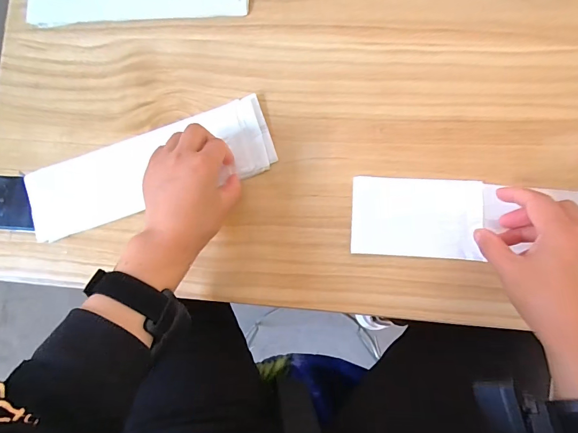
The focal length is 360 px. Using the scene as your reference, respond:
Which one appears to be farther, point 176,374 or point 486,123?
point 486,123

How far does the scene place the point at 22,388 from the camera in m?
0.211

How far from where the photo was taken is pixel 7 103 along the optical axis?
0.404 m

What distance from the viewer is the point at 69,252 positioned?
0.389 meters

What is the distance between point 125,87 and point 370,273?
33.7 centimetres

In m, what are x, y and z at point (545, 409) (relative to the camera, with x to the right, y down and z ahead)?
(0.177, 0.135, 0.263)

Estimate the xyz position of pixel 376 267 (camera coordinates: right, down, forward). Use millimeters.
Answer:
(87, 52, 374)

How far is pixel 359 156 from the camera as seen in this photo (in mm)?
389

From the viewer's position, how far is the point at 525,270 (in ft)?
0.959

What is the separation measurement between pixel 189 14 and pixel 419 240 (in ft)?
1.181

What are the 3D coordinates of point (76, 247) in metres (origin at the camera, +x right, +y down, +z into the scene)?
(-0.238, 0.035, 0.390)

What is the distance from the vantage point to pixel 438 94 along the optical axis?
1.299ft

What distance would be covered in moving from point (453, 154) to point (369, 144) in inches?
3.40

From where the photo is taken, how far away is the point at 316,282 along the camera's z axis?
37.4 cm

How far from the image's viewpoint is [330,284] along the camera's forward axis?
374 mm

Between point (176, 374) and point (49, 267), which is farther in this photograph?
point (49, 267)

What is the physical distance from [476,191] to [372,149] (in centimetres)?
11.0

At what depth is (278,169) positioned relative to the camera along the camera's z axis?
0.388 meters

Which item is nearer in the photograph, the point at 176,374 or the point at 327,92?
the point at 176,374

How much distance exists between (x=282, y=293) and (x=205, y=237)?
0.108 metres

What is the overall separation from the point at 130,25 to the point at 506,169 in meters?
0.436
